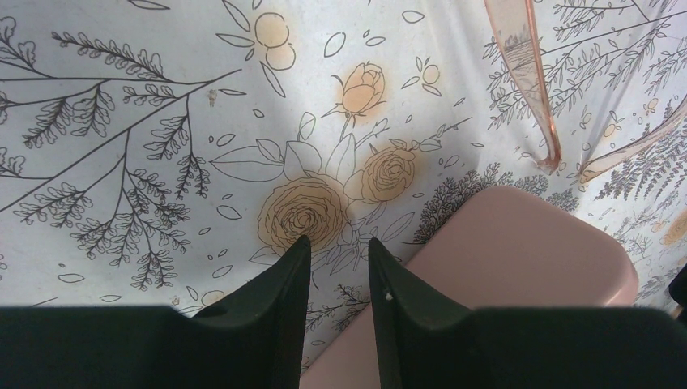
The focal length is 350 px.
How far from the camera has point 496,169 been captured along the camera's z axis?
178mm

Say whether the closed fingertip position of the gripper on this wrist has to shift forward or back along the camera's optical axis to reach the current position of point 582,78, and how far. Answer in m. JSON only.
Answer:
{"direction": "forward", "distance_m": 0.022}

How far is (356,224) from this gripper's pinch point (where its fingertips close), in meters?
0.01

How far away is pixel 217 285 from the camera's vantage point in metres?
0.14

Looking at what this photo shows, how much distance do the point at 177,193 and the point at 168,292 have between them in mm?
44

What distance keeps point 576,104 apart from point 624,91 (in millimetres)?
37

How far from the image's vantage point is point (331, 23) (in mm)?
113

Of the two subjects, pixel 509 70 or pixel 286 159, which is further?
pixel 509 70

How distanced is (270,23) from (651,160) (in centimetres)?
27.1

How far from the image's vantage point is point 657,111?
0.21 meters

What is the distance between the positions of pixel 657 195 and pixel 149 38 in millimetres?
345

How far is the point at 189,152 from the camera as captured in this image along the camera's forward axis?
0.11 m

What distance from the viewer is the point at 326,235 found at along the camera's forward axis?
154mm

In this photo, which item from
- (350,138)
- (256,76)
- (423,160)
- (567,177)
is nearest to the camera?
(256,76)

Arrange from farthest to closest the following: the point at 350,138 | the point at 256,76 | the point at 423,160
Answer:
the point at 423,160 > the point at 350,138 > the point at 256,76

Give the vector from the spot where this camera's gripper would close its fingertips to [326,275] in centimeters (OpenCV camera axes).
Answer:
(-0.7, 1.8, 1.7)

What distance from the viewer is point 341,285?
0.570 feet

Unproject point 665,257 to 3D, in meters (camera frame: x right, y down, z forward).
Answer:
(0.316, 0.058, 0.340)

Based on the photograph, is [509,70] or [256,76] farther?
[509,70]

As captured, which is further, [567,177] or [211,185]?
[567,177]

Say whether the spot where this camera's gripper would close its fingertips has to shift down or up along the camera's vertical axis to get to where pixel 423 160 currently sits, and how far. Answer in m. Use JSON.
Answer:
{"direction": "up", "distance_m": 0.035}

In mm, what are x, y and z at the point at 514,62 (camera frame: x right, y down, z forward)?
(73, -59, 150)

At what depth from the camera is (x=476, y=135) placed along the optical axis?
0.529ft

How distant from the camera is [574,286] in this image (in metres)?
0.11

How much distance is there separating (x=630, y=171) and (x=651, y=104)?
48 mm

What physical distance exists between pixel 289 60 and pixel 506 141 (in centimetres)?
11.5

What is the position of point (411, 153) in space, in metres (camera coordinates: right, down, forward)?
(0.029, -0.019, 0.151)
